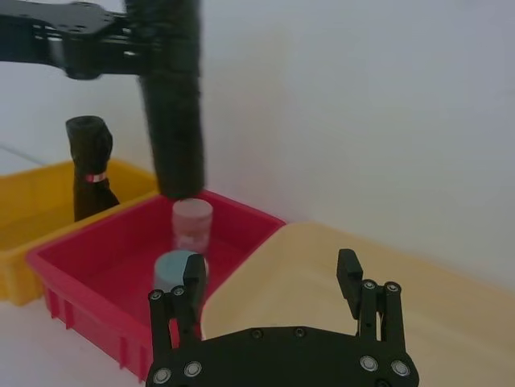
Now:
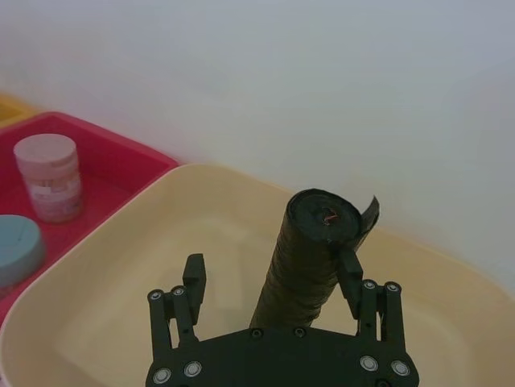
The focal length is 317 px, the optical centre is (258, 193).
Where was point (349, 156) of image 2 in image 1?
[433, 215]
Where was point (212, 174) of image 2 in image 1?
[312, 232]
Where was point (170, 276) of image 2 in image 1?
[282, 316]
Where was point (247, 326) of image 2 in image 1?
hidden
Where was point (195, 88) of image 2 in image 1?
[303, 165]
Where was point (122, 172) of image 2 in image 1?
[235, 231]
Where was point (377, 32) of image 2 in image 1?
[452, 122]
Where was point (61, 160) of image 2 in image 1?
[205, 216]
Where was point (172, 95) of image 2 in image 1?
[283, 170]
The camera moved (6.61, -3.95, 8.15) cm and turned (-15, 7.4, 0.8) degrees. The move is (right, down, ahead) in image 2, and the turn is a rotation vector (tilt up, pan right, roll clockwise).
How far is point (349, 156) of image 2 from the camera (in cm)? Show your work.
Match in image 1: (433, 215)
Lens distortion: small
With the camera's turn undone = (433, 215) rotated by (15, -7.4, -0.8) degrees = (385, 130)
Parallax in x = 385 - 349 = 36 px
Pixels from centre = 385 - 258 = 127 px
Depth = (focal length * move right - pixels from centre * move ahead) / parallax = (317 * 6.61 - 127 * 8.15) / 36 = (2095.37 - 1035.05) / 36 = 1060.32 / 36 = 29.5 cm
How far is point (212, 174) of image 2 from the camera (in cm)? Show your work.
Match in image 1: (312, 232)
Lens distortion: small
With the camera's turn undone = (312, 232) rotated by (15, -7.4, -0.8) degrees = (270, 148)
Parallax in x = 270 - 212 = 58 px
Pixels from centre = 270 - 258 = 12 px
Depth = (focal length * move right - pixels from centre * move ahead) / parallax = (317 * 6.61 - 12 * 8.15) / 58 = (2095.37 - 97.8) / 58 = 1997.57 / 58 = 34.4 cm
